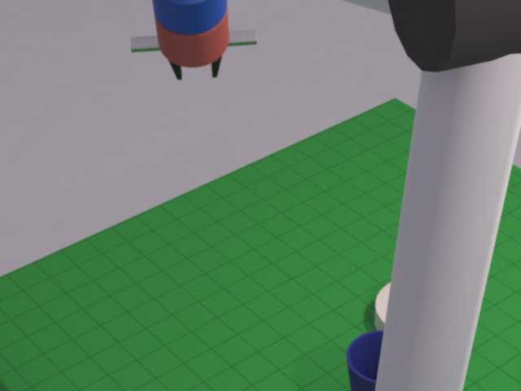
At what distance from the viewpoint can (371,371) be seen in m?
1.24

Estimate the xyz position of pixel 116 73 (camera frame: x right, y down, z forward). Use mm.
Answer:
(-424, -359, 3610)

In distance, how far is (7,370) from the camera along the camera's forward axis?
1.31m

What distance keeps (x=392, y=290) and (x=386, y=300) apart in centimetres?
60.1

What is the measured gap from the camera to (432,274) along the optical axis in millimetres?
724

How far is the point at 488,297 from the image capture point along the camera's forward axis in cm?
139.9

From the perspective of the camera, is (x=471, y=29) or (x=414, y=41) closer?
(x=471, y=29)

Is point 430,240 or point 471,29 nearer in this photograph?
point 471,29

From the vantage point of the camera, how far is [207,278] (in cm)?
143.4

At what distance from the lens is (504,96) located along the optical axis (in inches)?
25.05

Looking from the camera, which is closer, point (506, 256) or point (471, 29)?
point (471, 29)

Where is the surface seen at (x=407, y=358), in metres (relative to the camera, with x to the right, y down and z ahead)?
(0.093, 0.103, 0.778)

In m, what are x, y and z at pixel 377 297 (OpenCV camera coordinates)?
(0.130, 0.114, 1.364)

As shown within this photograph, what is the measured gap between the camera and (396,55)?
12.062 ft

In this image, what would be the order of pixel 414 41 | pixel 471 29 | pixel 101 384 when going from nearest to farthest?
pixel 471 29
pixel 414 41
pixel 101 384

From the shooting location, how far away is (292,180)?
5.239 ft

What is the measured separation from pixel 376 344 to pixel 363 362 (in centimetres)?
2.3

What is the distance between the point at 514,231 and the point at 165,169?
1.78m

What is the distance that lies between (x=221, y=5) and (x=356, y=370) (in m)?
0.37

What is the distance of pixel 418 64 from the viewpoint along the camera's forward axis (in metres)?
0.63

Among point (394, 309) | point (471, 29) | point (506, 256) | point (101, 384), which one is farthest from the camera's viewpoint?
point (506, 256)

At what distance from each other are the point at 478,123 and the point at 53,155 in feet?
8.84

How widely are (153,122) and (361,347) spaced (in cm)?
223.0
